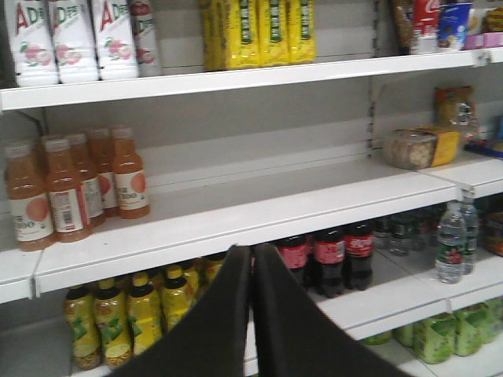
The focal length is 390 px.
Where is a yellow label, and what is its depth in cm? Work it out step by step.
Pixel: (273, 34)
Opposite edges: (259, 33), (286, 31)
Size in the image = sqrt((286 - 259)^2 + (33 - 31)^2) = 27 px
Physical size ≈ 5.6 cm
Depth = focal length * physical size / size in the image = 390 * 5.6 / 27 = 80.9 cm
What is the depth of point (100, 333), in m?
0.83
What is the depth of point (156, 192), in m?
1.00
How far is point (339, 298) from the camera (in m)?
1.00
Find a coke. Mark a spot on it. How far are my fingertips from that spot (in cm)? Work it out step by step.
Where the fingertips would meet: pixel (250, 274), depth ≈ 12.0 cm
Coke: pixel (357, 271), depth ≈ 100.4 cm
Ahead = object depth - fingertip depth = 100.4 - 12.0 = 88.4 cm
Right of the fingertips ≈ 27.6 cm
Down from the fingertips ≈ 21.2 cm
Straight-line distance = sqrt(ahead^2 + right^2 + down^2) = sqrt(88.4^2 + 27.6^2 + 21.2^2) = 95.0 cm
